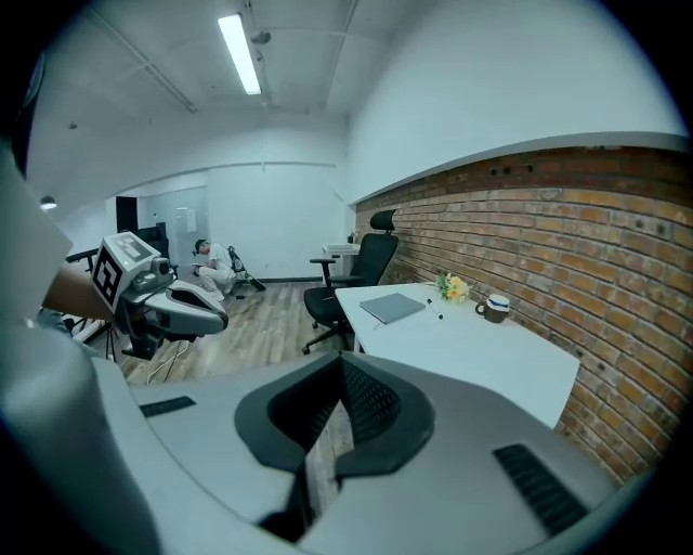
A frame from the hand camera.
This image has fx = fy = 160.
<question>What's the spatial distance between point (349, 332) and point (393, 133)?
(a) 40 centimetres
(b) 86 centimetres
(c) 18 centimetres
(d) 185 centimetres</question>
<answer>d</answer>
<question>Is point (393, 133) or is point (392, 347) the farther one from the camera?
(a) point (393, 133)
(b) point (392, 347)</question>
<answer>a</answer>
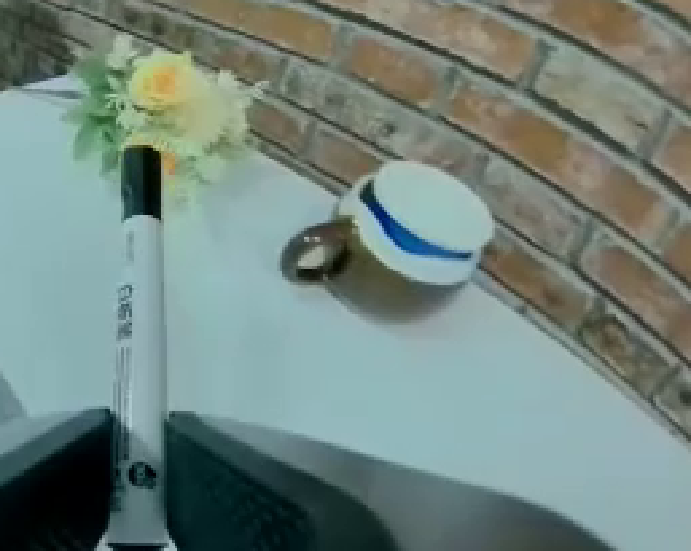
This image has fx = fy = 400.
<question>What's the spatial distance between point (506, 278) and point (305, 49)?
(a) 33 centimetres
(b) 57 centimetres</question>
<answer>a</answer>
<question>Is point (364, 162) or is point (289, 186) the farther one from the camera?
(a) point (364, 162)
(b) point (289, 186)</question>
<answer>a</answer>
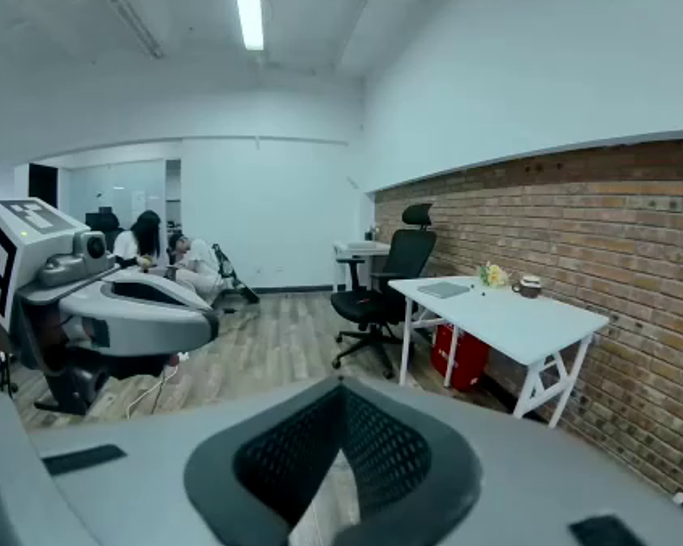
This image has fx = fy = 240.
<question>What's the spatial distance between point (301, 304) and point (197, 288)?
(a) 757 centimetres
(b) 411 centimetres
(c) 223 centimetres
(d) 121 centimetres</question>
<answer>d</answer>
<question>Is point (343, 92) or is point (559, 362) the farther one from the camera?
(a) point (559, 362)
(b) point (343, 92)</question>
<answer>b</answer>
